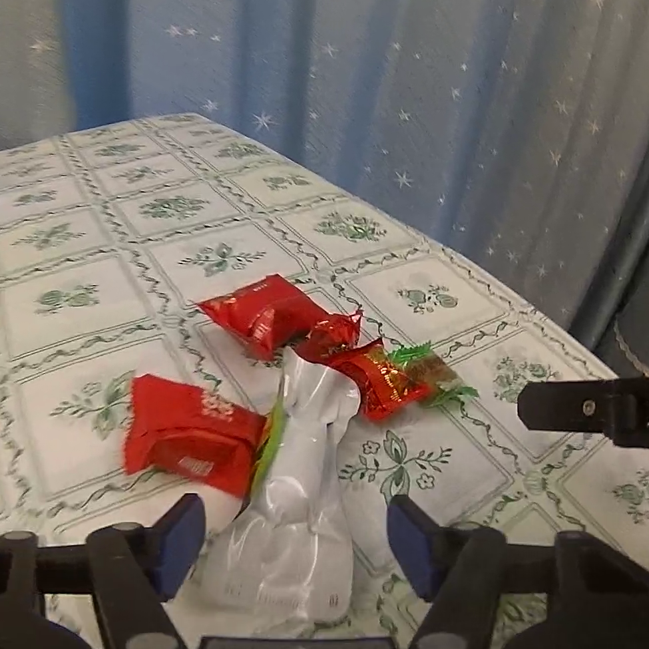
Can you tell whether the red packet at (x=187, y=432) is broader than 5 centimetres?
No
